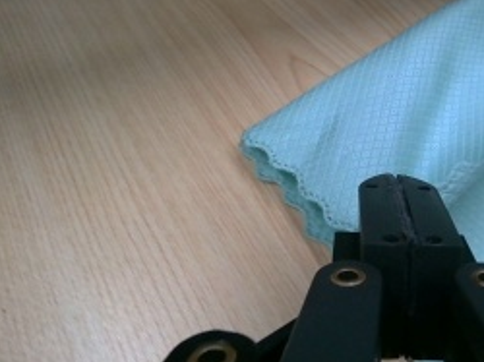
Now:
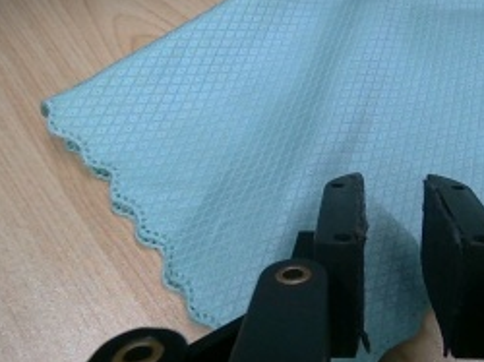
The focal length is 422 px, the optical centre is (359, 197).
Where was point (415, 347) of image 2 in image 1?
out of view
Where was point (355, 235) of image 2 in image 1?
on the gripper
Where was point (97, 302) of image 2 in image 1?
out of view
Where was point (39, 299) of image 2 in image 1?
out of view
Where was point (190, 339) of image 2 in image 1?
on the gripper
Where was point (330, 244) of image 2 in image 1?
on the gripper
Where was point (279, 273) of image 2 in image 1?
on the gripper
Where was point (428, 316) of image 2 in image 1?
out of view
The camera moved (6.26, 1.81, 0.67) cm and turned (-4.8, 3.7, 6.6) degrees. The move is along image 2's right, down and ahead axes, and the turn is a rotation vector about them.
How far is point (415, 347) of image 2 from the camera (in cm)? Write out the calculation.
Same point in image 1: out of view, so can't triangulate
Depth by eye ≈ 9.7 cm
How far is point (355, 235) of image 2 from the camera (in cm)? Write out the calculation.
Same point in image 1: it moves with the camera, so can't triangulate
Depth by eye ≈ 7.3 cm
